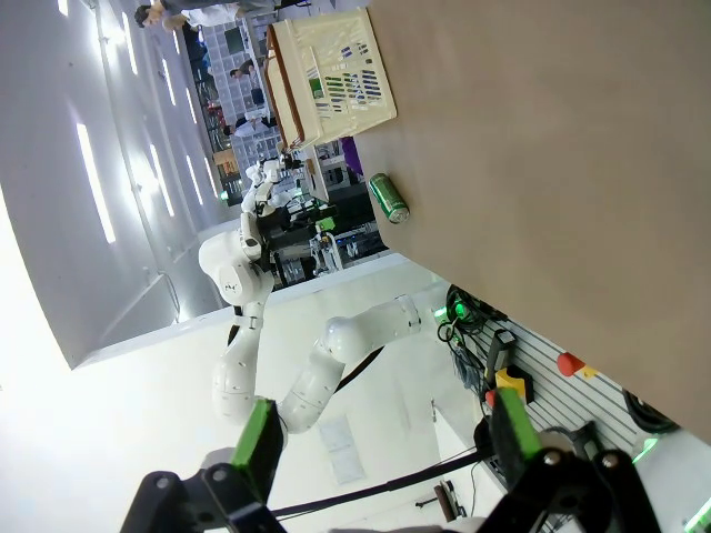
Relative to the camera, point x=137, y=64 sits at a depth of 4.21 metres.
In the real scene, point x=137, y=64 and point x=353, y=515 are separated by 5.58 metres, point to point.
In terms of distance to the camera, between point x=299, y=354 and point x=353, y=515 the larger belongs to point x=353, y=515.
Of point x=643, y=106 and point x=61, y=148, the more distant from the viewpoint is point x=61, y=148.
